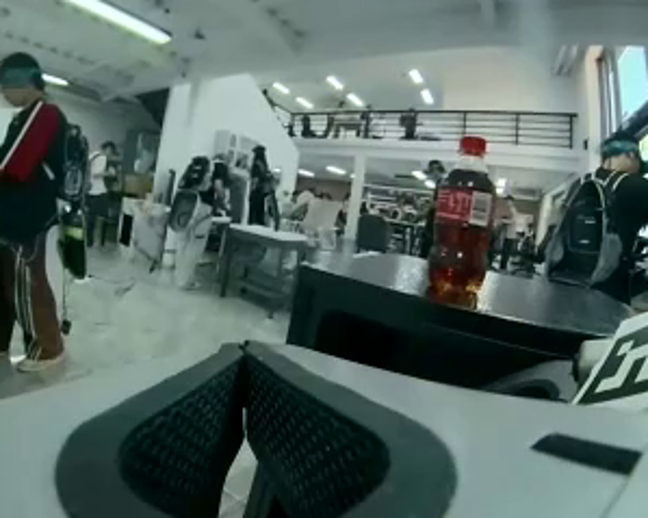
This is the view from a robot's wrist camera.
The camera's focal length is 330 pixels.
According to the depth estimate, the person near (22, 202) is 103 centimeters from the camera.
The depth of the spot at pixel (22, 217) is 106 centimeters.
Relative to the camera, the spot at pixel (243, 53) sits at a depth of 314 centimeters.
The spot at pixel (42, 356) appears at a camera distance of 135 centimeters.
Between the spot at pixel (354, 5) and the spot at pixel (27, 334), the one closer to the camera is the spot at pixel (27, 334).
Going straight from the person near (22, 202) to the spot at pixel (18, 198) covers 3 centimeters.
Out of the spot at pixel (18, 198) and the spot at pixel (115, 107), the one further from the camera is the spot at pixel (115, 107).
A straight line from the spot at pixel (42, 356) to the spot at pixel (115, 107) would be 415 centimeters long.
